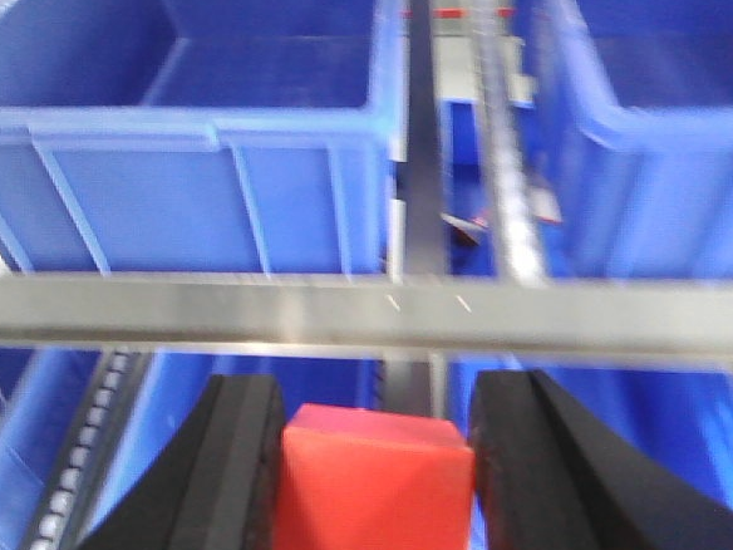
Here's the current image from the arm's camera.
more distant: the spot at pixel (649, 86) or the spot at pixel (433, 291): The spot at pixel (649, 86).
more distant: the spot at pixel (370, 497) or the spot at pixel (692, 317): The spot at pixel (692, 317).
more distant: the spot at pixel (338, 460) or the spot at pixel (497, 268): The spot at pixel (497, 268).
